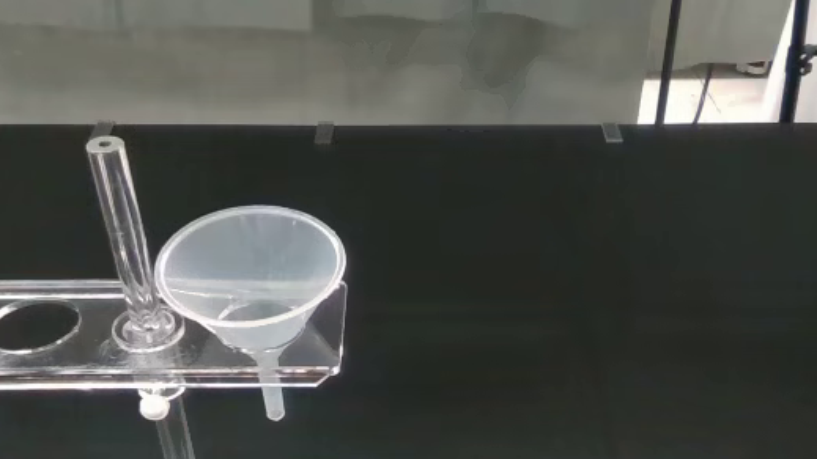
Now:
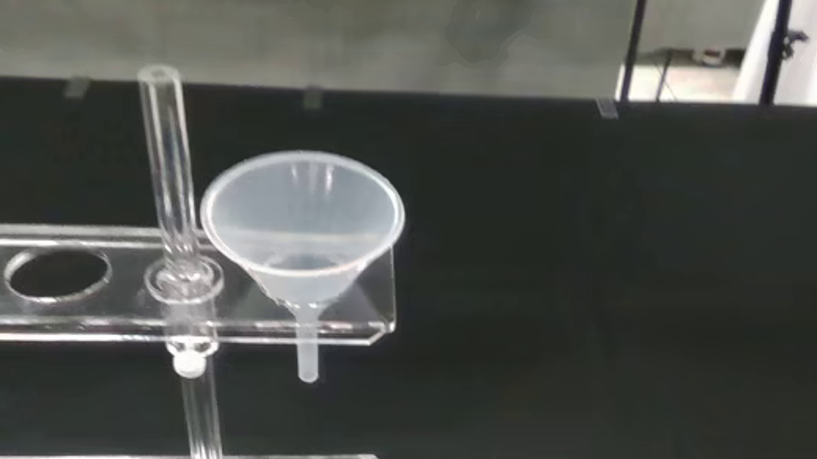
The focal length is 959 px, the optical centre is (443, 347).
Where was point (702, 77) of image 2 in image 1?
[747, 88]
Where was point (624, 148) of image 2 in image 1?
[627, 173]
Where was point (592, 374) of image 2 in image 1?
[577, 402]
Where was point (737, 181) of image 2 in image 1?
[739, 203]
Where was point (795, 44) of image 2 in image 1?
[814, 60]
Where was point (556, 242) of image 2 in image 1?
[551, 271]
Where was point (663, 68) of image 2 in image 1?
[705, 80]
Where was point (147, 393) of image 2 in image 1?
[147, 428]
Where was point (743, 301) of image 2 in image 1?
[736, 325]
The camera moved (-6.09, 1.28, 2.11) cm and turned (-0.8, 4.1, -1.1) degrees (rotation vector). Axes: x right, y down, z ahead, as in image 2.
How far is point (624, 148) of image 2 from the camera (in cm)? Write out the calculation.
Match in image 1: (627, 173)
Lens distortion: small
With the camera's turn undone = (627, 173) rotated by (0.8, -4.1, 1.1) degrees = (560, 164)
Shift in x = 560 - 624 = -64 px
Pixels from centre = 560 - 443 = 117 px
Depth = (focal length * move right - pixels from centre * move ahead) / shift = (959 * (-6.09) - 117 * 2.11) / (-64) = (-5840.31 - 246.87) / (-64) = -6087.18 / (-64) = 95.1 cm
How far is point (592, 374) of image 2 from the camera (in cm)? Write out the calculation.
Match in image 1: (577, 402)
Lens distortion: small
With the camera's turn undone = (577, 402) rotated by (0.8, -4.1, 1.1) degrees = (507, 390)
Shift in x = 507 - 592 = -85 px
Pixels from centre = 507 - 443 = 64 px
Depth = (focal length * move right - pixels from centre * move ahead) / shift = (959 * (-6.09) - 64 * 2.11) / (-85) = (-5840.31 - 135.04) / (-85) = -5975.35 / (-85) = 70.3 cm
